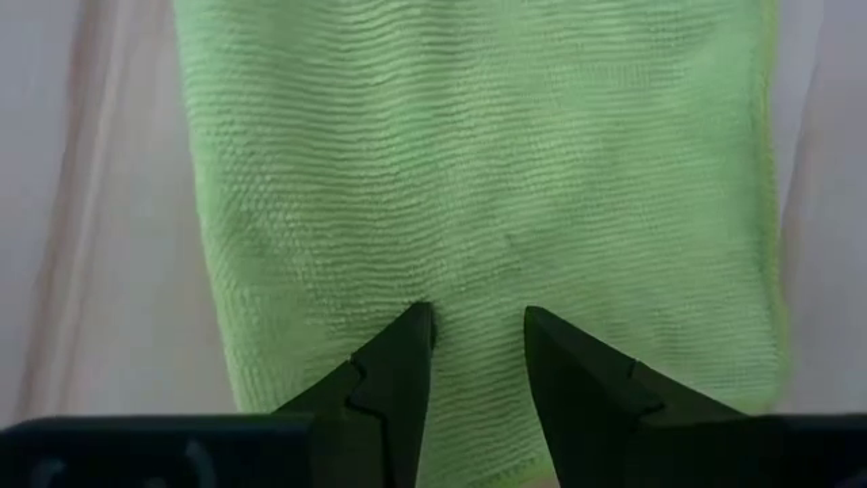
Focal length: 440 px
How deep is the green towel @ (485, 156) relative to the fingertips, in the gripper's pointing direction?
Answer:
About 24 millimeters.
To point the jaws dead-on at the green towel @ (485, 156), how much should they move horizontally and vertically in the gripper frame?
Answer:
3 millimeters right, 38 millimeters up.
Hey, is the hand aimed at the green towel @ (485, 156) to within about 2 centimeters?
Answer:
no
